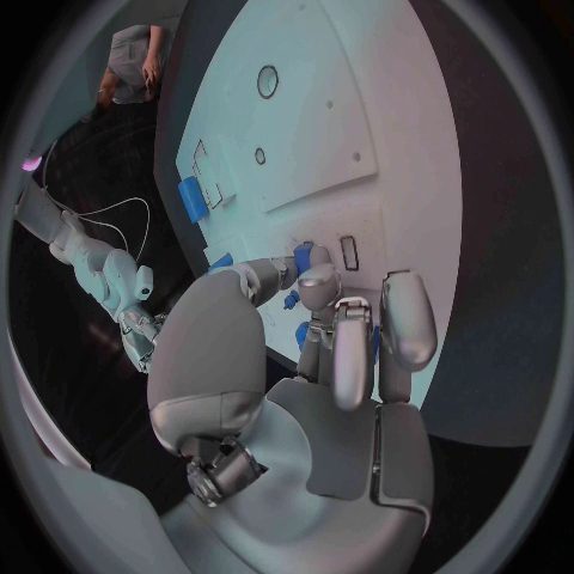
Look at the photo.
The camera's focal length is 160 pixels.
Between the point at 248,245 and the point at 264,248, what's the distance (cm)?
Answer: Measured in 3D, the distance from the point at 248,245 to the point at 264,248 is 3.5 cm.
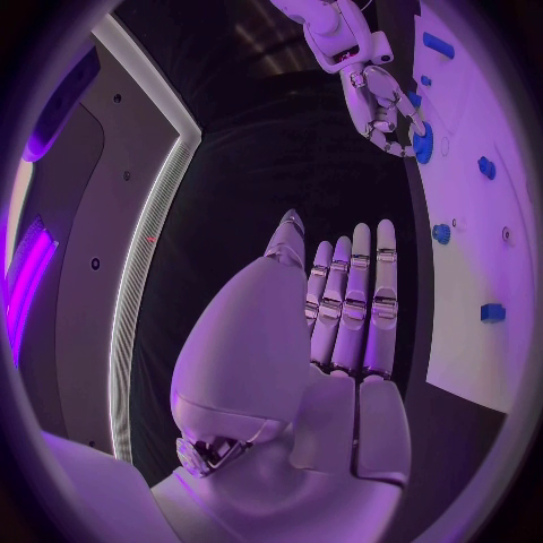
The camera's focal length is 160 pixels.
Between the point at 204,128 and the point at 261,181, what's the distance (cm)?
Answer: Measured in 3D, the distance from the point at 204,128 to the point at 261,181 is 123.5 cm.
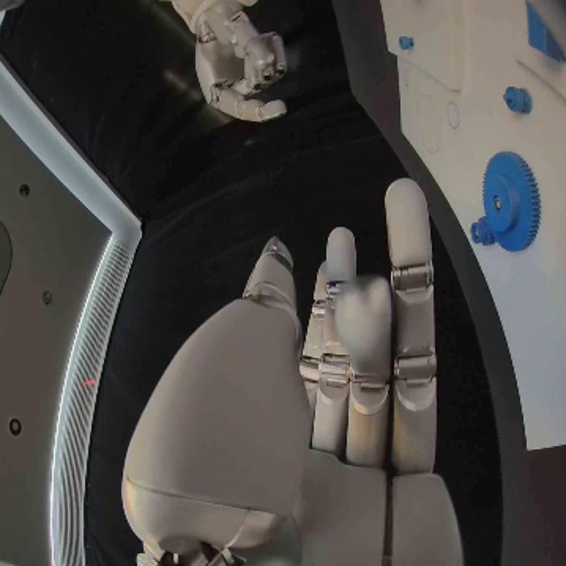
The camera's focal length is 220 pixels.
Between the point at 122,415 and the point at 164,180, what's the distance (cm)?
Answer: Measured in 3D, the distance from the point at 122,415 to the point at 164,180 is 131.5 cm.
